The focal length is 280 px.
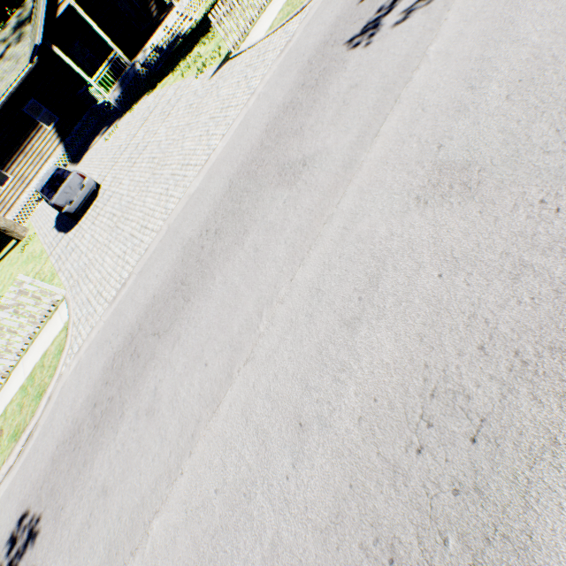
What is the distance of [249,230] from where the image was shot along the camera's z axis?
516cm

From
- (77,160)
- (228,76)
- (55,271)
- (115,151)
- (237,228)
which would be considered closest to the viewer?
(237,228)

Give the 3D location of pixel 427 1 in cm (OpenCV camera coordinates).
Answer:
(267, -520, 522)

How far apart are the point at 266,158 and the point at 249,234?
1.94 m

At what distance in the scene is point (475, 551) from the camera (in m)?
2.03

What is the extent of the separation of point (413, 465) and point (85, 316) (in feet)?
26.6

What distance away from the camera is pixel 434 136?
381 centimetres

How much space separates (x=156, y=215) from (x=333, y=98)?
207 inches

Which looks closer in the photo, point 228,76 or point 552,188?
point 552,188

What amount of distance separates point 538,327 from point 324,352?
1.96m

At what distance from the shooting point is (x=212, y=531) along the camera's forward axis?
3127 millimetres

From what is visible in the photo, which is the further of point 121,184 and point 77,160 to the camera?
point 77,160

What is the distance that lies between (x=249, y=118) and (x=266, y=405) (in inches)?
269

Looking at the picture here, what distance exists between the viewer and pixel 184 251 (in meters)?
6.12

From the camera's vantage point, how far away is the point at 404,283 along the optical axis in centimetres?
316

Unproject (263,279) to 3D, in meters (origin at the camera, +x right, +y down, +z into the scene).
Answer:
(-0.30, -0.05, 4.40)

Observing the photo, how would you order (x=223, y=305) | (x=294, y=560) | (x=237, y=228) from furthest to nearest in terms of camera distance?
(x=237, y=228) → (x=223, y=305) → (x=294, y=560)

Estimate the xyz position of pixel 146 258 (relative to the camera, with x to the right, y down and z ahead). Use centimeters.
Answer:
(-337, -60, 698)

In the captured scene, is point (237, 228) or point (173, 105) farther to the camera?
point (173, 105)

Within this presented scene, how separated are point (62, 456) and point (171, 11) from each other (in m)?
26.3

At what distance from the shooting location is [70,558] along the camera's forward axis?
4102 mm

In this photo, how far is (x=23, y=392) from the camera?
737 cm

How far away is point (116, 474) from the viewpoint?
14.2ft
